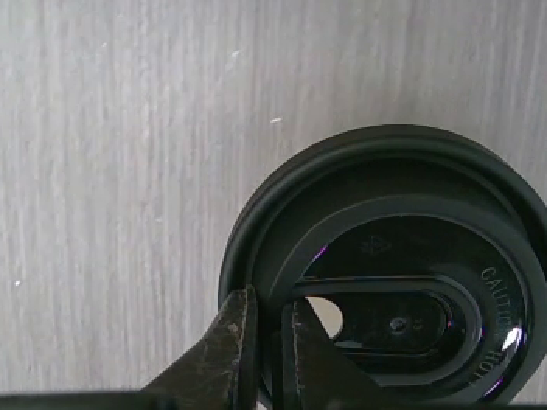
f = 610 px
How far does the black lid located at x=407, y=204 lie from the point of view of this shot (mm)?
131 mm
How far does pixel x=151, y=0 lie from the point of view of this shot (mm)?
257 mm
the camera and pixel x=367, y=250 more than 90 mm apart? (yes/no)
Yes
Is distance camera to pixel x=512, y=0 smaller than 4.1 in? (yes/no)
No
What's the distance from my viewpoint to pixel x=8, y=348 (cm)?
29.7 cm
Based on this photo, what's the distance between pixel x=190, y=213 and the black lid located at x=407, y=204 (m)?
0.162 m
